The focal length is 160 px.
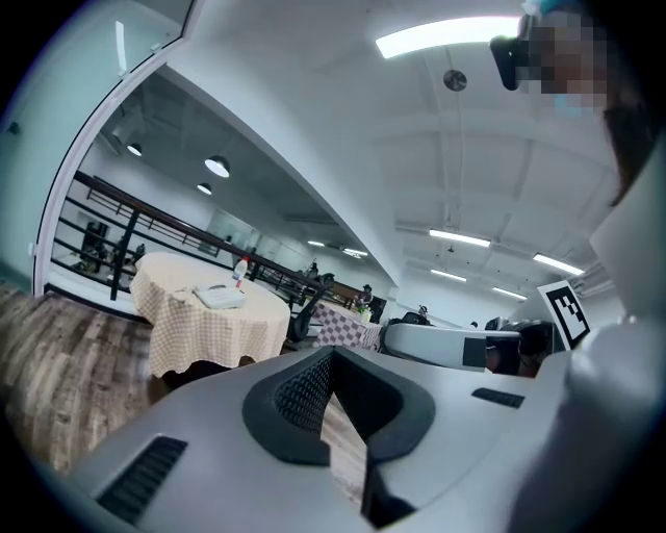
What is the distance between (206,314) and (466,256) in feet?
19.331

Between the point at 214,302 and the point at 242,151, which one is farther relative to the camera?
the point at 242,151

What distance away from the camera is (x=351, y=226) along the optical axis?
281.5 centimetres

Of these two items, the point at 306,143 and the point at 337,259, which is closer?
the point at 306,143

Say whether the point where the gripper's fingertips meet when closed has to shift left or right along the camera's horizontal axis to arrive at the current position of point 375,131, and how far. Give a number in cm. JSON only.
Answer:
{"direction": "right", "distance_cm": 73.9}

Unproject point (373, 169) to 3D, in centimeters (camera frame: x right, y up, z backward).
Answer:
(86.2, 209.3, -293.2)

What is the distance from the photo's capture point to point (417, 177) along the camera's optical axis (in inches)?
106.31

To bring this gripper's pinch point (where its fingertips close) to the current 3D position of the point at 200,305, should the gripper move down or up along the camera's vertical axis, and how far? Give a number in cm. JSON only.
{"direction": "down", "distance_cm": 8.9}

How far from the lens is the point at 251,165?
399.2 centimetres

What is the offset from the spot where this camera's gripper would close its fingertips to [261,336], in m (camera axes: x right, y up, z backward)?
(-0.341, -0.271, -0.564)

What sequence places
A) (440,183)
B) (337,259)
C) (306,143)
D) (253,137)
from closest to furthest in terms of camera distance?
(253,137)
(306,143)
(440,183)
(337,259)

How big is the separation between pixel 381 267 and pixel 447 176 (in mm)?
2768

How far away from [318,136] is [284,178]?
9.400 feet

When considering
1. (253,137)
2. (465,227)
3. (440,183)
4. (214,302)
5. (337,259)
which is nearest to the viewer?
(214,302)

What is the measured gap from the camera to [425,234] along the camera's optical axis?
405.9 cm

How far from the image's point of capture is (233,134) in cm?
283.8

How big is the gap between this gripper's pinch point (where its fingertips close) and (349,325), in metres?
1.780

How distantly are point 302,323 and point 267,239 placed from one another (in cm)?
616.8

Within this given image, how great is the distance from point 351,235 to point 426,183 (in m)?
1.937

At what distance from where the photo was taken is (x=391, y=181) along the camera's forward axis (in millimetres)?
3123

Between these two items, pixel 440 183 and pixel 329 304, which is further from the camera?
pixel 440 183

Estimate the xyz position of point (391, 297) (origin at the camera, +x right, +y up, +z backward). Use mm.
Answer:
(2459, -1191, -6189)

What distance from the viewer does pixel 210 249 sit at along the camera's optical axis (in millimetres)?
5419

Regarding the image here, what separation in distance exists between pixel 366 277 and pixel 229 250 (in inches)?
239.81

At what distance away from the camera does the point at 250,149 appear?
3281mm

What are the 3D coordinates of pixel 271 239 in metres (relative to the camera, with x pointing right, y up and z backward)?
(-2.807, 1.312, -6.903)

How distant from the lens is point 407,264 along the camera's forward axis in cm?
620.1
